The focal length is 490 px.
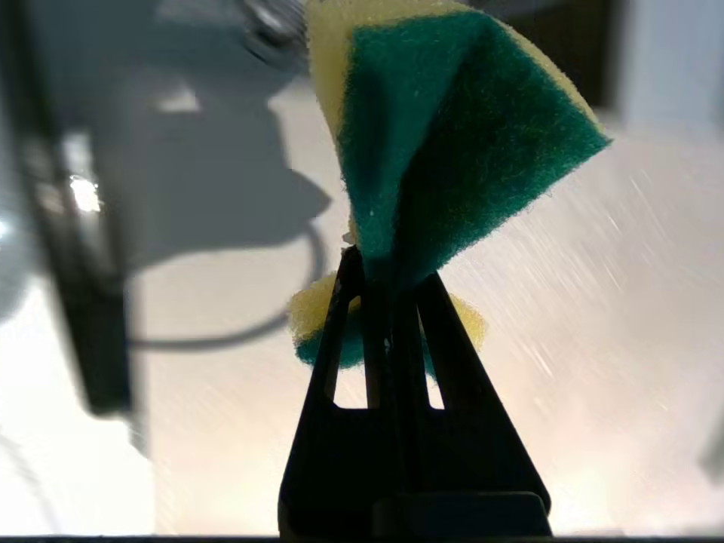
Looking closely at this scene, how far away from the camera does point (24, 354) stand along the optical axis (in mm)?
281

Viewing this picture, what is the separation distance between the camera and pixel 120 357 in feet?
1.01

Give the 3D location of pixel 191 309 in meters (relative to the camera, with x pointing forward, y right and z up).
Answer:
(0.322, -0.114, -0.025)

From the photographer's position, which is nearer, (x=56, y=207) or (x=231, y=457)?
(x=56, y=207)

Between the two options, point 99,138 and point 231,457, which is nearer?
point 99,138

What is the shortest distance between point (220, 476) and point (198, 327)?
0.12m

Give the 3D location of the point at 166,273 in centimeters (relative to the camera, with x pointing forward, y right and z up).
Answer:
(30.7, -12.5, -0.1)

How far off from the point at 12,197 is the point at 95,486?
0.20 meters

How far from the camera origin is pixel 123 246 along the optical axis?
0.29 meters

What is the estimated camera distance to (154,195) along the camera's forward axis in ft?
0.95

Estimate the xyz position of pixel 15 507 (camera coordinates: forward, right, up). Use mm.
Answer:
(299, -222, -152)

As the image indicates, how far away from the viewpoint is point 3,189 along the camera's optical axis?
10.16 inches

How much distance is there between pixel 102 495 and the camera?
0.33m

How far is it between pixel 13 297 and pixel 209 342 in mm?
119

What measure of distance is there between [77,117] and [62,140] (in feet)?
0.05

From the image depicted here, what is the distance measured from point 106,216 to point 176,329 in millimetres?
85

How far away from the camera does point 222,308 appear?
1.087 feet

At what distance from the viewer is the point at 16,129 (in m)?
0.26

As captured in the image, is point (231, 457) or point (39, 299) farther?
point (231, 457)

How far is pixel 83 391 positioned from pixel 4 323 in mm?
63

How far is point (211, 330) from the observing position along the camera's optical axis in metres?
0.33
